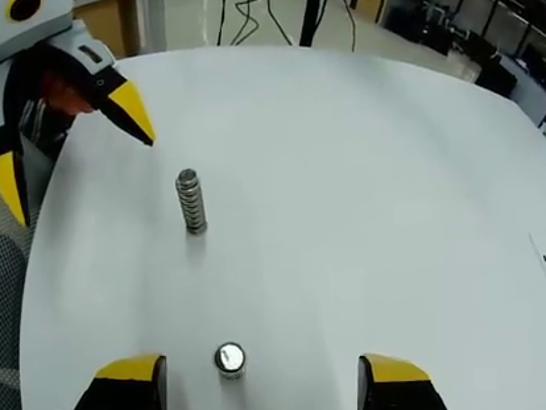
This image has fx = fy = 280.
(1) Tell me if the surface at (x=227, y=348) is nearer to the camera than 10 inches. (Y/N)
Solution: Y
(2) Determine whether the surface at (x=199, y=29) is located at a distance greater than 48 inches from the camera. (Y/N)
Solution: Y
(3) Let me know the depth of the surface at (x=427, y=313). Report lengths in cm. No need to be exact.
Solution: Maybe 19 centimetres.
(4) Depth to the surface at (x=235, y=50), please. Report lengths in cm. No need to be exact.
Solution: It's 43 centimetres away.
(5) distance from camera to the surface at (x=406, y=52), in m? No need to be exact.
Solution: 2.86 metres from the camera.
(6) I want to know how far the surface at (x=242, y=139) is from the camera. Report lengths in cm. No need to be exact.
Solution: Maybe 28 centimetres.
